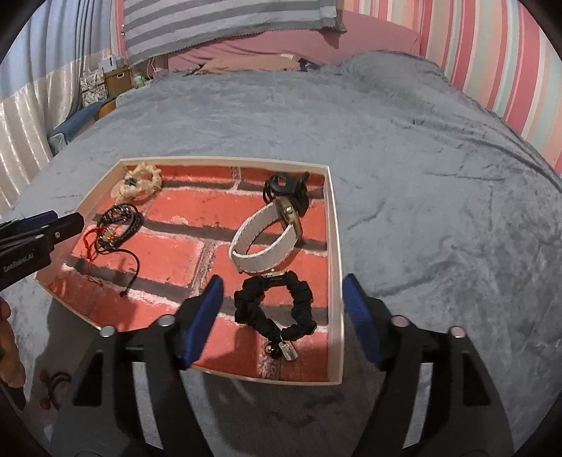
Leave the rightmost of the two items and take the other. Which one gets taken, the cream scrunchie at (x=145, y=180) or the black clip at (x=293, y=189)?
the cream scrunchie

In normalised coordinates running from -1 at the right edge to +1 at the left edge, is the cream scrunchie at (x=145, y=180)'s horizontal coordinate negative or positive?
positive

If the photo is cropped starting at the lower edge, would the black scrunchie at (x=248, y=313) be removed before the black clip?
yes

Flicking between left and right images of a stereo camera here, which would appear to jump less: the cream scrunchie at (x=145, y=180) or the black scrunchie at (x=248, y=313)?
the cream scrunchie

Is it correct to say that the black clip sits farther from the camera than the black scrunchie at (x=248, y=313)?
yes

